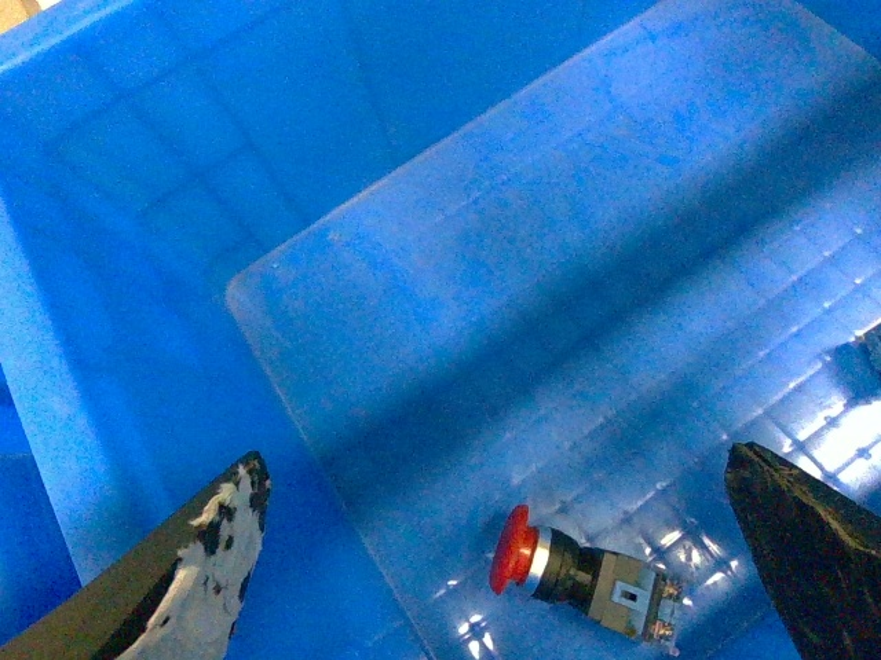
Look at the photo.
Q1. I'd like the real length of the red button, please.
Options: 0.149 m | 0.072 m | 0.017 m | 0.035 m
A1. 0.035 m

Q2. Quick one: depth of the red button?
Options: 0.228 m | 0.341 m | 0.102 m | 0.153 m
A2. 0.228 m

